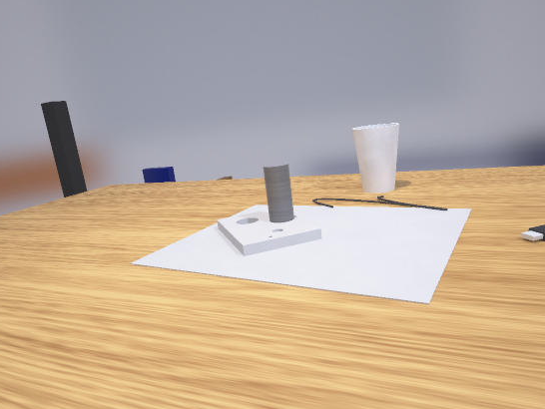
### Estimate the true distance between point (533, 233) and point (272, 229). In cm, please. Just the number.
26.1

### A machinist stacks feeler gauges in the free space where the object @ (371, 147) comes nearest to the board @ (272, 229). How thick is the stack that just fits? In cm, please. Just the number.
16.7

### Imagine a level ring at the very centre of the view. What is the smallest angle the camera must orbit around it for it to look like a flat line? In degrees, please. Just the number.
13

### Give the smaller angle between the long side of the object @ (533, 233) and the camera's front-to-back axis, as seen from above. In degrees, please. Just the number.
76

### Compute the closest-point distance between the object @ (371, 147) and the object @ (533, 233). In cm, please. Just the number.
27.0

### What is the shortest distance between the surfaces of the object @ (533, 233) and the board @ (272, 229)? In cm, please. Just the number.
19.5

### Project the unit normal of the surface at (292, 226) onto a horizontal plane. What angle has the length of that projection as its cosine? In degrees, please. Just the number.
90

